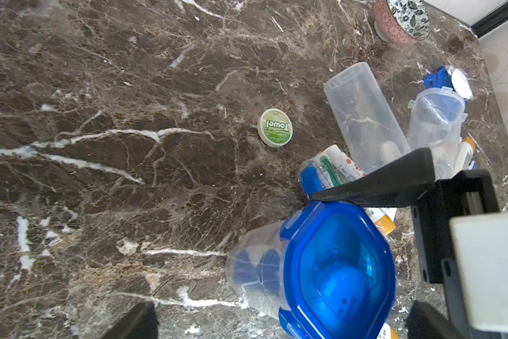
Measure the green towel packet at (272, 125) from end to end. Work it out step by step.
True size ≈ 4.6 cm
Endpoints: (263, 112), (285, 144)
Size in pixels = √((285 - 263)² + (144 - 112)²) = 39 px
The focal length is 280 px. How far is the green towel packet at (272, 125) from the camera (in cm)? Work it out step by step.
Distance from the camera = focal length × true size / size in pixels = 280 × 4.6 / 39 = 33.0 cm
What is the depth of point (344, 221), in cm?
19.0
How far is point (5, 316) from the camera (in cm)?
20.1
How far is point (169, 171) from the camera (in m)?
0.282
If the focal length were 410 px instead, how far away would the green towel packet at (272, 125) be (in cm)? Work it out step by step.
Distance from the camera = focal length × true size / size in pixels = 410 × 4.6 / 39 = 48.4 cm
